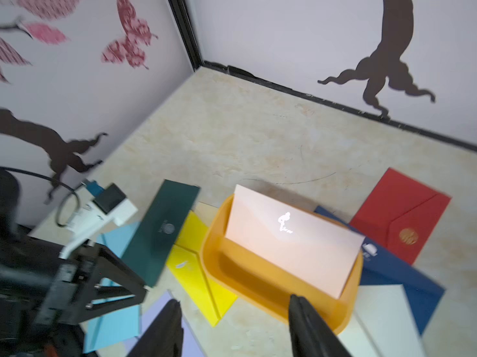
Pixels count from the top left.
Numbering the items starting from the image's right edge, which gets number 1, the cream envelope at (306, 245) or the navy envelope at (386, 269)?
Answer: the navy envelope
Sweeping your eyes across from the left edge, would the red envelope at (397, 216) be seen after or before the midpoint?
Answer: after
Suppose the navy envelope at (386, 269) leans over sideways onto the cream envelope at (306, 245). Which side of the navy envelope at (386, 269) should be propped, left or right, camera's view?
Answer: left
